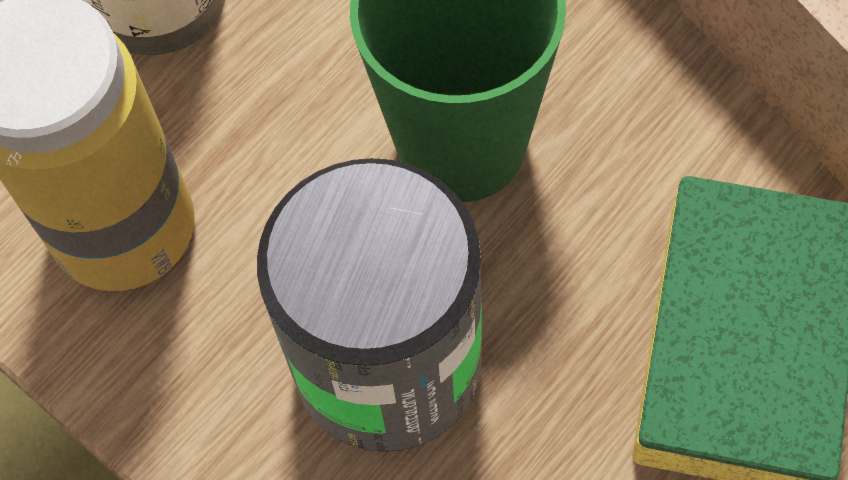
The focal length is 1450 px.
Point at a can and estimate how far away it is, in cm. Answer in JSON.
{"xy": [375, 301], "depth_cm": 46.6}
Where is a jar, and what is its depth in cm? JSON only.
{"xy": [87, 147], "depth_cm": 48.5}
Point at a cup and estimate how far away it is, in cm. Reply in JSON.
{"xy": [460, 63], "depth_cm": 60.2}
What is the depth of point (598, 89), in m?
0.620
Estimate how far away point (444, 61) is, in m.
0.600
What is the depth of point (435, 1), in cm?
56.6
